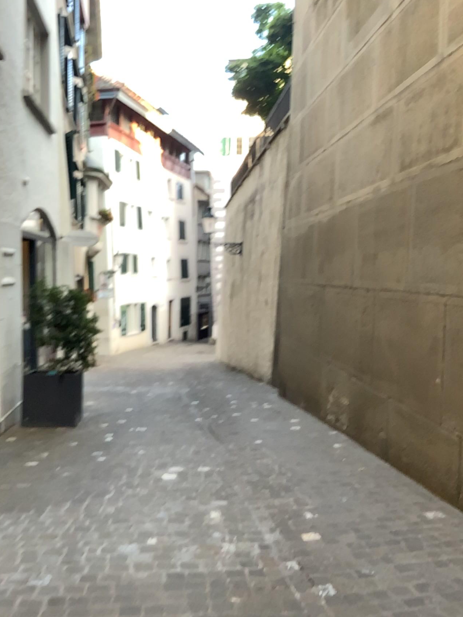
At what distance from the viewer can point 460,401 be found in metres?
3.76

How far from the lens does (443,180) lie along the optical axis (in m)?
4.04

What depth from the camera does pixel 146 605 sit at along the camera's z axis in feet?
8.39

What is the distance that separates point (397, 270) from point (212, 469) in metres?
2.23

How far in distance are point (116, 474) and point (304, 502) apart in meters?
1.46

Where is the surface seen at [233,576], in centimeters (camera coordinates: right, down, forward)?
(1, 130, 286)

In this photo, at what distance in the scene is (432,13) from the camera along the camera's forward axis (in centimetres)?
430

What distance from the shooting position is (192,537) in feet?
10.8

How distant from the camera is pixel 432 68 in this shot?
13.9 feet

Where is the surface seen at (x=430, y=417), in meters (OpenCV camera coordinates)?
(1.44, 0.79, 4.21)

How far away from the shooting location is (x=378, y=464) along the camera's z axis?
4.87 m

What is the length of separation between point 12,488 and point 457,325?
10.5ft

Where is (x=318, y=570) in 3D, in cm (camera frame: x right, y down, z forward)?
(43, 131, 292)

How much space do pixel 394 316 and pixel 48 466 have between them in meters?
3.06

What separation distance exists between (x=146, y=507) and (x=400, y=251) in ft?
9.19

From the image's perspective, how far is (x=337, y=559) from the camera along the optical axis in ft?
9.97

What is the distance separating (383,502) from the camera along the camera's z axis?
3.87m
